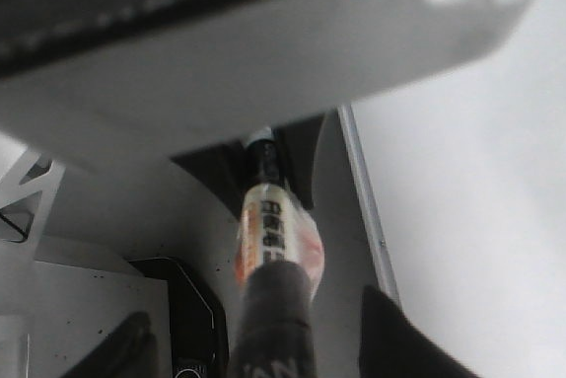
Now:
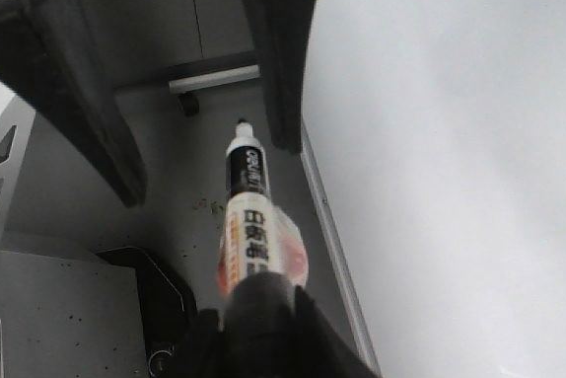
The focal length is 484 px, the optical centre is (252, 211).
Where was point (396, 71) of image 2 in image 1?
[479, 107]
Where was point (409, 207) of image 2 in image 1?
[485, 262]
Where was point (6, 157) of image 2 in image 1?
[47, 169]
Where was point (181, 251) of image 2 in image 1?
[215, 264]
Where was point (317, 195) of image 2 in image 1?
[373, 234]
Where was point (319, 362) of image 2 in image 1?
on the gripper
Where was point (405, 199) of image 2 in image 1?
[481, 252]
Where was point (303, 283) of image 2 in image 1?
moved
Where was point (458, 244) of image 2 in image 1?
[544, 313]
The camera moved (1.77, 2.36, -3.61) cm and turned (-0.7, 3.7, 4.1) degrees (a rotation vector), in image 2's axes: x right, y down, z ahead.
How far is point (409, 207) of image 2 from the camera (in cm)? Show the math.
Match in image 1: (485, 262)
Lens distortion: small
Without the rotation = (485, 262) rotated by (0.7, -3.7, -4.1) degrees = (450, 239)
Parallax in x = 450 − 409 = 41 px
Pixels from centre = 450 − 252 = 198 px
Depth = (focal length × move right − pixels from centre × move ahead) ÷ parallax = (484 × 1.77 − 198 × (-3.61)) ÷ 41 = (856.68 − (-714.78)) ÷ 41 = 1571.46 ÷ 41 = 38.3 cm
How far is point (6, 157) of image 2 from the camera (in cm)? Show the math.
Match in image 1: (47, 169)
Lens distortion: small
Without the rotation = (47, 169) rotated by (0.7, -3.7, -4.1) degrees = (6, 178)
Parallax in y = 178 − 157 = 21 px
Pixels from centre = 178 − 211 = -33 px
Depth = (focal length × move down − pixels from centre × move ahead) ÷ parallax = (484 × 2.36 − (-33) × (-3.61)) ÷ 21 = (1142.24 − 119.13) ÷ 21 = 1023.11 ÷ 21 = 48.7 cm
